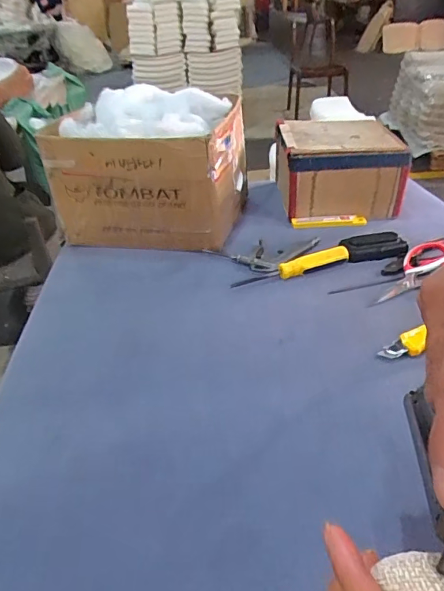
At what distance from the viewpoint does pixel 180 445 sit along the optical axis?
480 millimetres

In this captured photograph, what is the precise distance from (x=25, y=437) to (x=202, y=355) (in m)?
0.224

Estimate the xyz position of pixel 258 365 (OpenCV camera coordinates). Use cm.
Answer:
(4.5, 8.6, 56.2)

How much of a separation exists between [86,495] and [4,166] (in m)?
1.345

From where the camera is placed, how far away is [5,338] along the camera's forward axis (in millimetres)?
2066

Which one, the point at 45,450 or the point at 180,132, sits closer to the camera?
the point at 45,450

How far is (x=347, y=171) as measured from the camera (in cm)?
80.5

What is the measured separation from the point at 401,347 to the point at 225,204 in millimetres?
377

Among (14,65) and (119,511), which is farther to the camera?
(14,65)

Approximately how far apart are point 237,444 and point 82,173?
50.6 cm

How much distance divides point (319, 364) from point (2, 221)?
1.122 meters

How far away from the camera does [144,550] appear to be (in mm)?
397

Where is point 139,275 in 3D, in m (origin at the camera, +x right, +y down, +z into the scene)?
(-0.136, -0.033, 0.756)

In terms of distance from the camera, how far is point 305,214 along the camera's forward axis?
862mm

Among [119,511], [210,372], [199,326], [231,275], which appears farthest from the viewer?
[231,275]

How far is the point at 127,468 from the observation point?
18.27 inches

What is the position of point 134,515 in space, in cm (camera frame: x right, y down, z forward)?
(-8.1, 20.5, 42.6)

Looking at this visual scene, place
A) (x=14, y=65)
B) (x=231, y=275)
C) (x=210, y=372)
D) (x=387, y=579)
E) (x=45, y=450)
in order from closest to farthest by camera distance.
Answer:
(x=387, y=579) → (x=45, y=450) → (x=210, y=372) → (x=231, y=275) → (x=14, y=65)

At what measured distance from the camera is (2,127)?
142.0cm

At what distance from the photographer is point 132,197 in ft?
2.442

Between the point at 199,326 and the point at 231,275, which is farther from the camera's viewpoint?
the point at 231,275

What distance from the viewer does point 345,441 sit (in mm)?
449

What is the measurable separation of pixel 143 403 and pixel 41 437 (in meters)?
0.116
